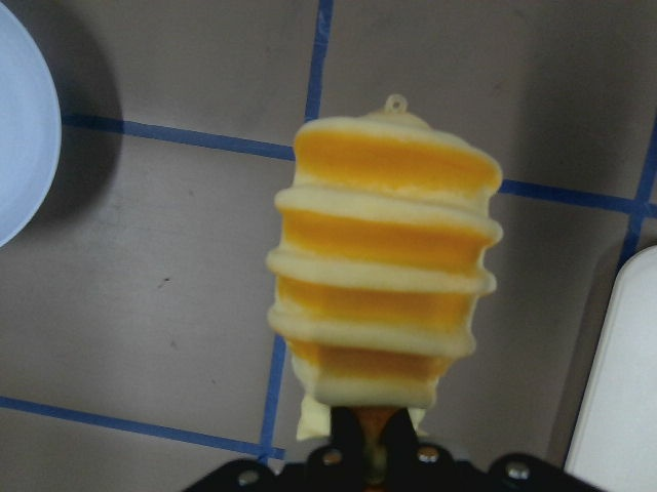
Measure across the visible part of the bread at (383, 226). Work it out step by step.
Real size ≈ 8.2 cm
Edges: (382, 109), (387, 406)
Apparent size = √((387 - 382)² + (406 - 109)²) = 297 px
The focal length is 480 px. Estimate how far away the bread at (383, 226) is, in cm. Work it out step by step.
Distance = focal length · real size / apparent size = 480 · 8.2 / 297 = 13.3 cm
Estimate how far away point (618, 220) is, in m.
0.337
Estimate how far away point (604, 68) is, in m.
0.320
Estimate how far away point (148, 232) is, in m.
0.362
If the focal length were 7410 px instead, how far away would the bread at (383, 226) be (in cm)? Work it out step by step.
Distance = focal length · real size / apparent size = 7410 · 8.2 / 297 = 204.6 cm
